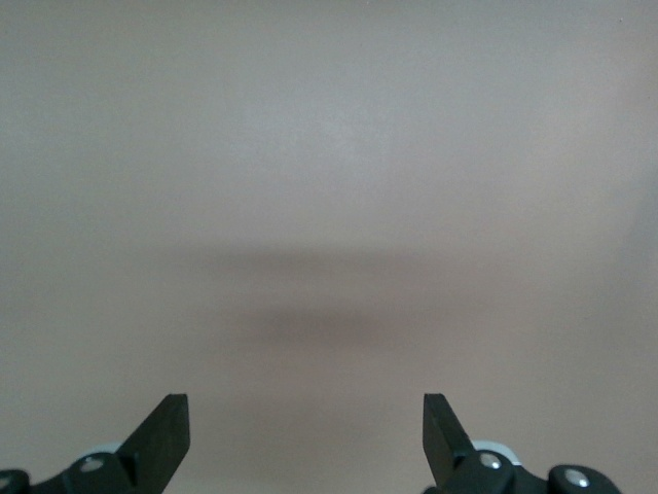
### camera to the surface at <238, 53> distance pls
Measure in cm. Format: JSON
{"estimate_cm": 46.1}

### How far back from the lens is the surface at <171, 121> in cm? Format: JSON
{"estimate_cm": 47.4}

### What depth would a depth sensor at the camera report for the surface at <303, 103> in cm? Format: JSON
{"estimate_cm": 47.5}

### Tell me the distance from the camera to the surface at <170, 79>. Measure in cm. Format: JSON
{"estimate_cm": 46.5}

